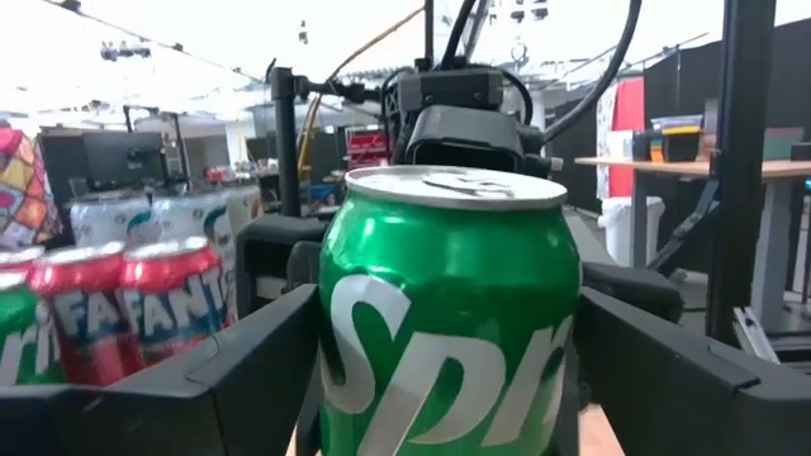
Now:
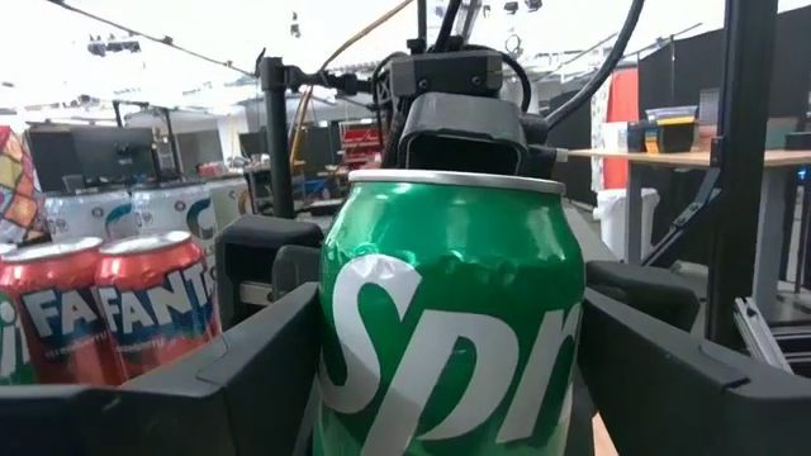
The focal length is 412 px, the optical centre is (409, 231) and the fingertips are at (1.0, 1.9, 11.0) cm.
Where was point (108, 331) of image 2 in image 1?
[130, 332]
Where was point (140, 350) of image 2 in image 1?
[159, 350]
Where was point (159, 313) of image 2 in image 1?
[178, 316]
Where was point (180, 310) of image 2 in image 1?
[198, 314]
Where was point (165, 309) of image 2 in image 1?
[184, 312]
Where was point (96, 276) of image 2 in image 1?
[121, 280]
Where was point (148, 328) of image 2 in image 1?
[168, 330]
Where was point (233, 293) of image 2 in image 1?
[251, 287]
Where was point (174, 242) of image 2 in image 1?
[193, 249]
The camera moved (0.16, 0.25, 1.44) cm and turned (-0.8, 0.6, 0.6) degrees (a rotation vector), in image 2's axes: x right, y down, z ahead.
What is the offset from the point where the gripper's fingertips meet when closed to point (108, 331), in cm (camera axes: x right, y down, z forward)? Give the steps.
Match in image 1: (130, 332)
Lens distortion: small
Corrected for the turn = (130, 332) rotated by (0.8, -0.6, -0.6) degrees = (126, 330)
Shift in x = 126 − 108 = 18 px
Pixels from centre = 126 − 409 = -283 px
Depth = (focal length × move right − pixels from centre × move ahead) / shift = (412 × 0.16 − (-283) × 1.44) / 18 = (65.92 − (-407.52)) / 18 = 473.44 / 18 = 26.3 cm
Right of the camera ≈ -19.5 cm
Down from the camera ≈ 6.4 cm
From the fingertips = (right, down, depth) − fingertips = (-19.5, 6.4, 26.3) − (1.0, 1.9, 11.0) = (-20.5, 4.5, 15.3) cm
If I closed now, would that point be between the fingertips? no
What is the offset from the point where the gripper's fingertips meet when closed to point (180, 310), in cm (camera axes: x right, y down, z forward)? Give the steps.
Match in image 1: (198, 314)
Lens distortion: small
Corrected for the turn = (198, 314) rotated by (0.8, -0.6, -0.6) degrees = (194, 311)
Shift in x = 194 − 180 = 14 px
Pixels from centre = 194 − 409 = -215 px
Depth = (focal length × move right − pixels from centre × move ahead) / shift = (412 × 0.16 − (-215) × 1.44) / 14 = (65.92 − (-309.6)) / 14 = 375.52 / 14 = 26.8 cm
Right of the camera ≈ -15.0 cm
Down from the camera ≈ 5.2 cm
From the fingertips = (right, down, depth) − fingertips = (-15.0, 5.2, 26.8) − (1.0, 1.9, 11.0) = (-16.0, 3.3, 15.8) cm
If I closed now, would that point be between the fingertips? no
